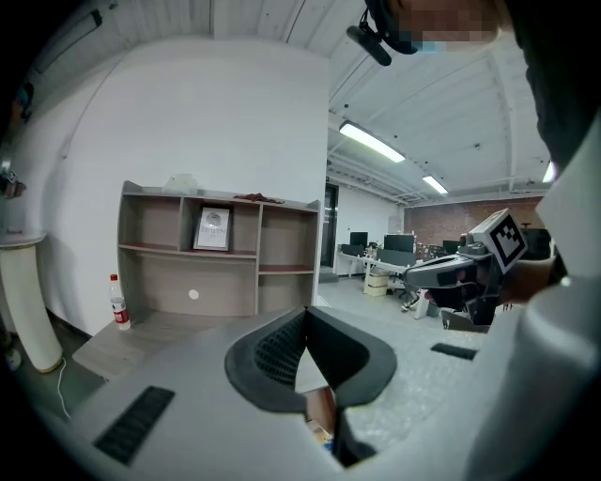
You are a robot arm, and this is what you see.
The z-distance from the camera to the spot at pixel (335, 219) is 3.892 meters.
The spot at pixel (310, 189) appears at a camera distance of 0.736 meters.
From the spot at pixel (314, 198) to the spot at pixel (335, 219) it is 3.277 meters.
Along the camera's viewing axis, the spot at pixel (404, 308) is 1.939 meters out.
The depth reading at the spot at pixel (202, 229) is 0.531 meters.
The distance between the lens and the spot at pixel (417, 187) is 3.401 meters.
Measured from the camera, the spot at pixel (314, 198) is 0.746 meters away.
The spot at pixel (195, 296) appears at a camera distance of 0.550 meters.
